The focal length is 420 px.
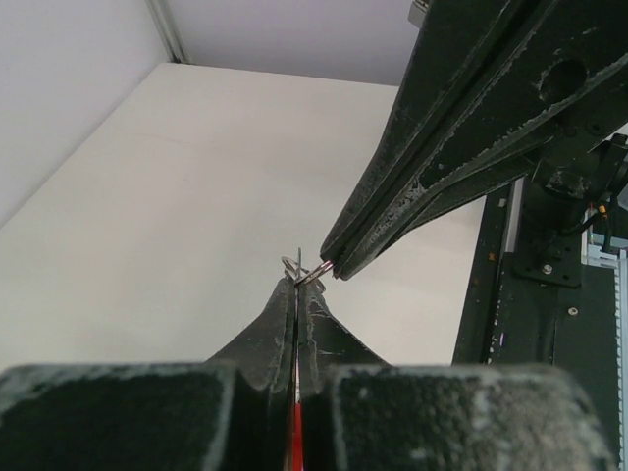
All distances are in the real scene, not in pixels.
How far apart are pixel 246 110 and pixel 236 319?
419mm

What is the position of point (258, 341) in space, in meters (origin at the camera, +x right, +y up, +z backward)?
(-0.012, -0.023, -0.090)

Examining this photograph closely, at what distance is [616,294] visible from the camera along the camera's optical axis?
47.0 cm

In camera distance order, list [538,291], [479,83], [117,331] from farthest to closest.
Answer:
[117,331]
[538,291]
[479,83]

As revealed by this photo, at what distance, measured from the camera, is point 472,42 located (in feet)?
0.31

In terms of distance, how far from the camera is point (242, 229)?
0.60 meters

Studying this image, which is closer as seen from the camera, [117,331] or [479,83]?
[479,83]

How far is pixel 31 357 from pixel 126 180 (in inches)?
12.15

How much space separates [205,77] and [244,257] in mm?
469

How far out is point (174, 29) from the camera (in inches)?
35.29

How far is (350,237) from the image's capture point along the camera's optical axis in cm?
12.7

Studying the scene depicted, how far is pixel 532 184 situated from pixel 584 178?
0.10 m

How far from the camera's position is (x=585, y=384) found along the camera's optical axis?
41.8 cm

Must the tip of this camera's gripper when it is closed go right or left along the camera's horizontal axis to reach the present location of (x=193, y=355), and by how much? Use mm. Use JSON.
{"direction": "left", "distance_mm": 137}

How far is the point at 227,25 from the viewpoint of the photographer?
33.35 inches

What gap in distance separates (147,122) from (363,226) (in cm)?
76.9

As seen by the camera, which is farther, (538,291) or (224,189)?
(224,189)

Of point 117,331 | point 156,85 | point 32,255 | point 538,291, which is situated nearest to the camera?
point 538,291

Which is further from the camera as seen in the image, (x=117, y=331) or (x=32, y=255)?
(x=32, y=255)

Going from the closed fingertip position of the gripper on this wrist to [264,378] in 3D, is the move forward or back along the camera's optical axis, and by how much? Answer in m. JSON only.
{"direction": "back", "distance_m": 0.083}

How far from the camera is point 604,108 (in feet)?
0.38

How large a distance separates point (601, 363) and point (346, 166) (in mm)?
402

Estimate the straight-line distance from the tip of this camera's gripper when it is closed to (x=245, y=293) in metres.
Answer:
0.40

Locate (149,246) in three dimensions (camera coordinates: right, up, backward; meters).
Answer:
(-0.239, -0.016, -0.604)

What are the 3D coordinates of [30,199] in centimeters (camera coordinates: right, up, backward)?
(-48.0, 6.1, -69.7)

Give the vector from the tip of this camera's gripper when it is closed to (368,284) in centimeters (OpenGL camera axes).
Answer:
(7.2, -4.2, -37.3)

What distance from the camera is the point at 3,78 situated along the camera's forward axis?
62.2 cm
